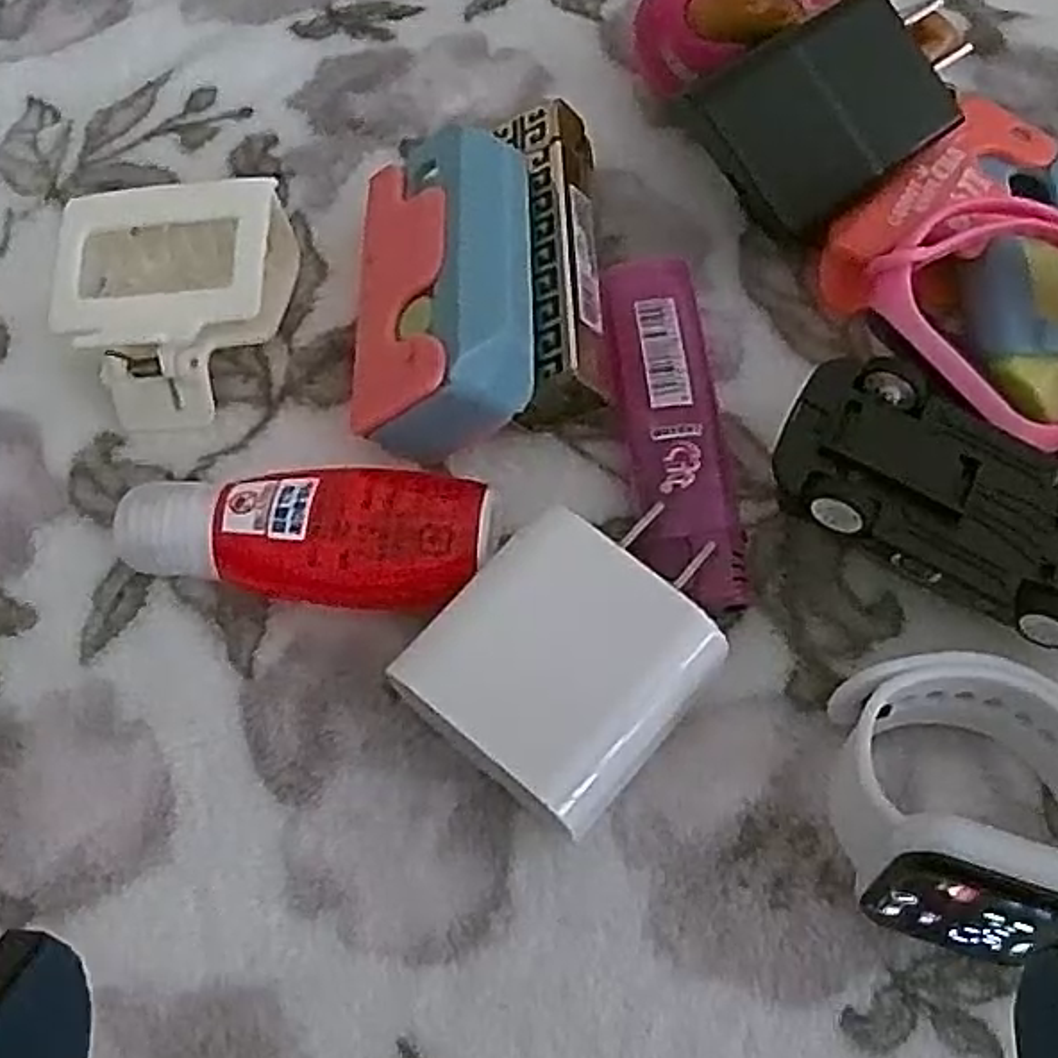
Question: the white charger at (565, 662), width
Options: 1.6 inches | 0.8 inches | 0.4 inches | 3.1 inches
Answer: 1.6 inches

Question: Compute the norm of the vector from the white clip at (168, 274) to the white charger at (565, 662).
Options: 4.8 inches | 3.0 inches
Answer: 4.8 inches

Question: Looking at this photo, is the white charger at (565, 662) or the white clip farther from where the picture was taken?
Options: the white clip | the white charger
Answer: the white clip

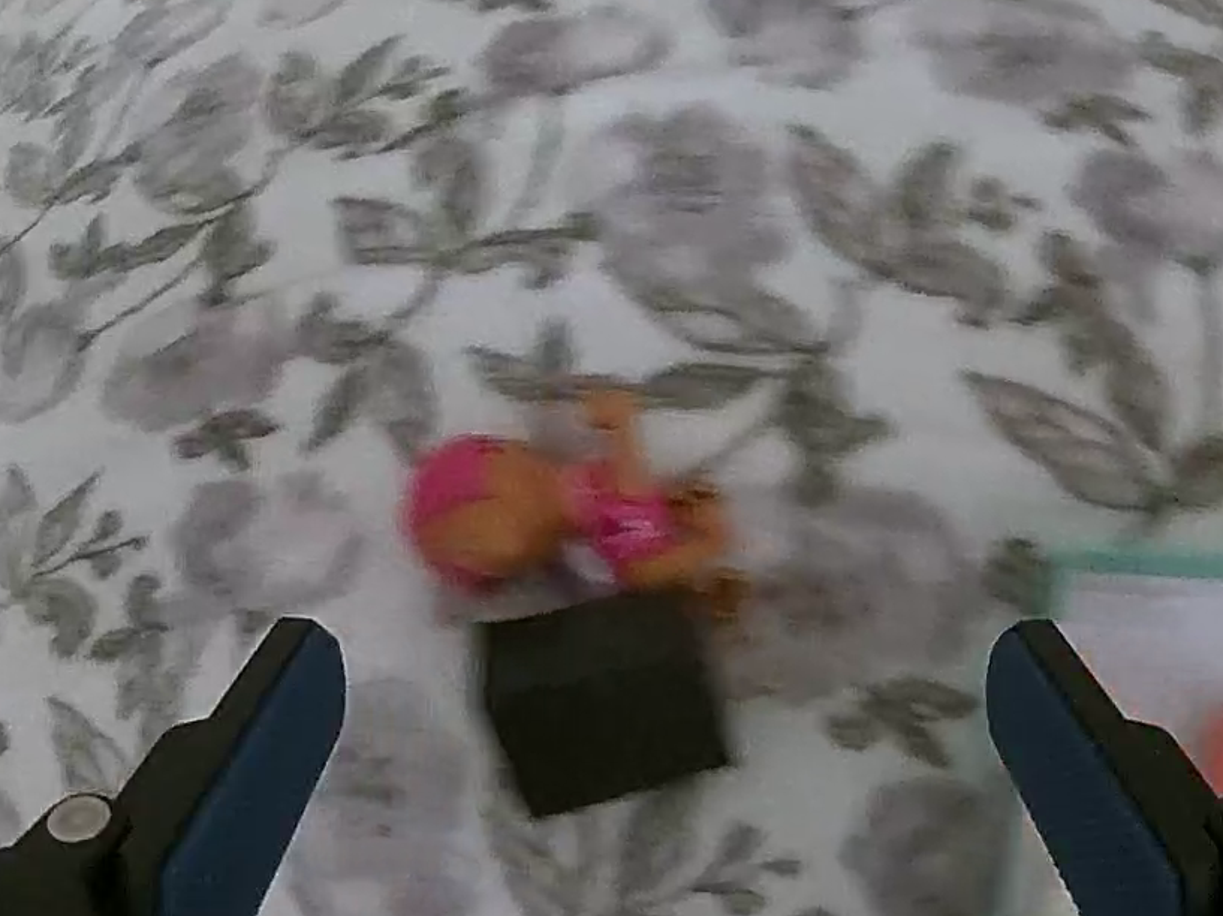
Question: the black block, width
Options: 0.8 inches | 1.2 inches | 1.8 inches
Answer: 1.8 inches

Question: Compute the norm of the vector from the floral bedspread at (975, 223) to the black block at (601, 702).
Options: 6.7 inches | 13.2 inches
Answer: 6.7 inches

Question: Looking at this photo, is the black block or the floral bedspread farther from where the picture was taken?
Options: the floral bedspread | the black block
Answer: the floral bedspread

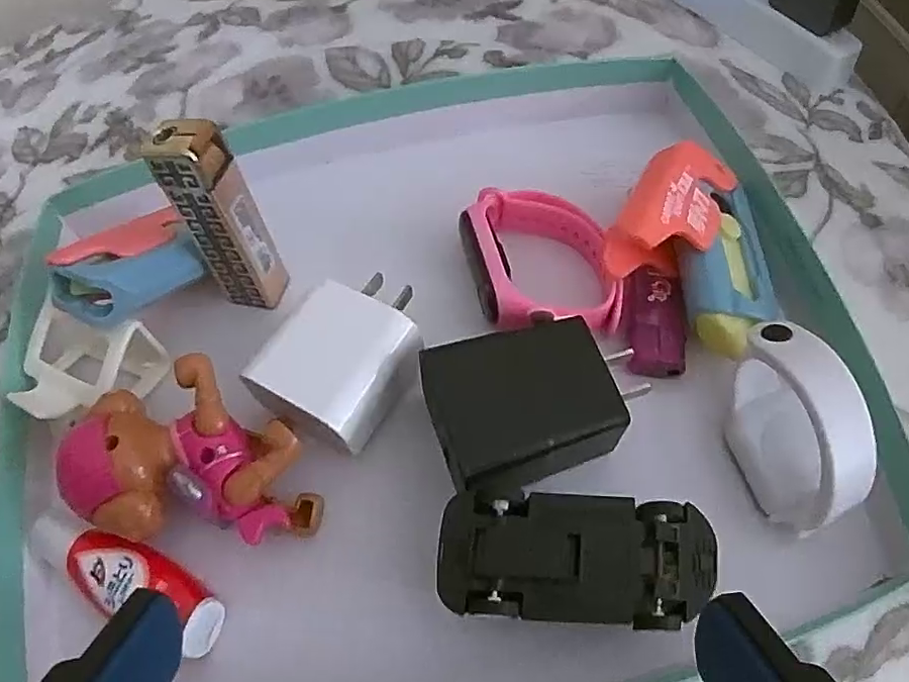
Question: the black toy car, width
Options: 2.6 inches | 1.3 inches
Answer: 1.3 inches

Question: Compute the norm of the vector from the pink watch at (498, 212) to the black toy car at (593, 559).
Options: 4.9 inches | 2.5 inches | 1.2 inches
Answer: 4.9 inches

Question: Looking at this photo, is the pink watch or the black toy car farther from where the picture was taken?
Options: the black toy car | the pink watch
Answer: the pink watch

